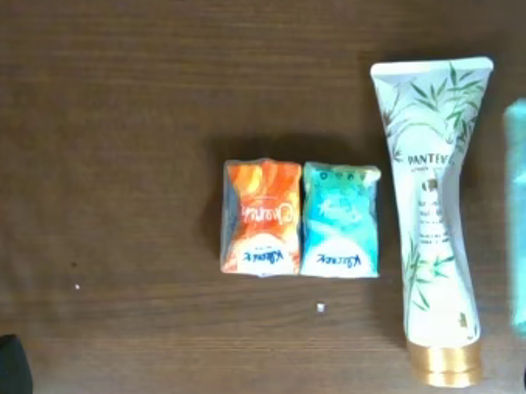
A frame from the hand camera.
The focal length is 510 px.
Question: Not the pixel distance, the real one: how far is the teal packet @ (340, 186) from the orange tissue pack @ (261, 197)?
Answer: 2 inches or so.

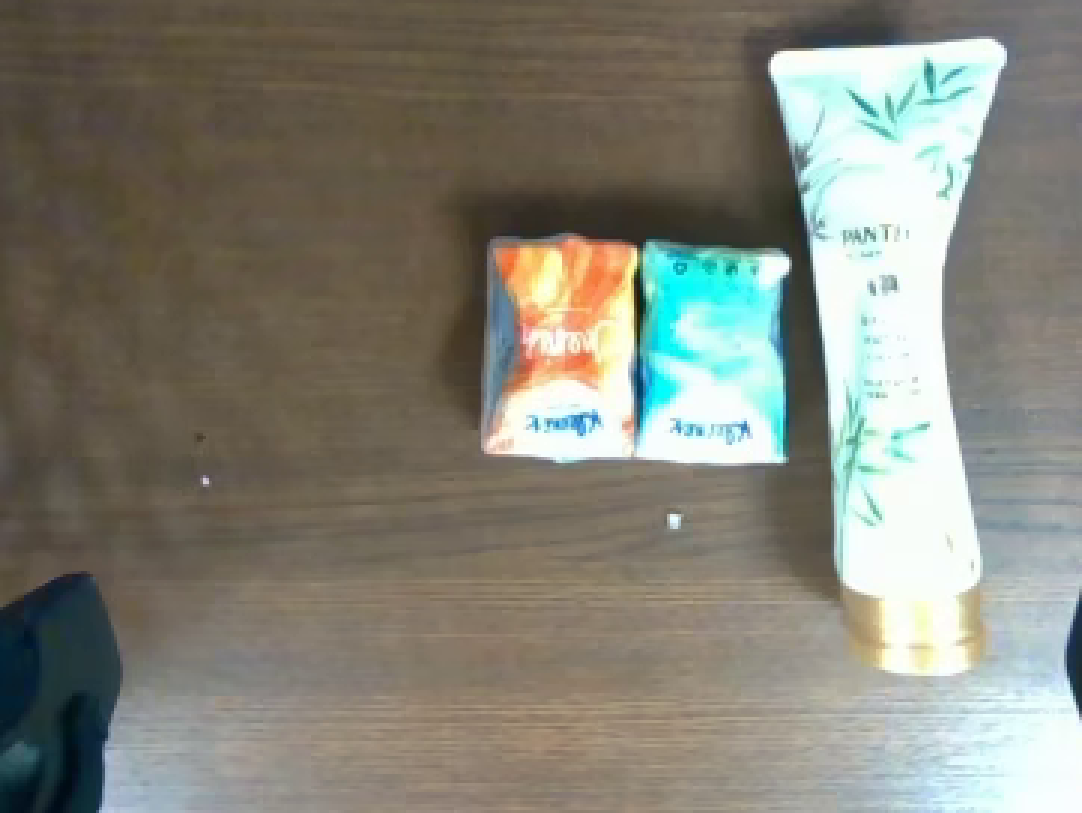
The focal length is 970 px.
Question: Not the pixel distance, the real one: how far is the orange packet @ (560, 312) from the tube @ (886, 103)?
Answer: 5 inches or so.

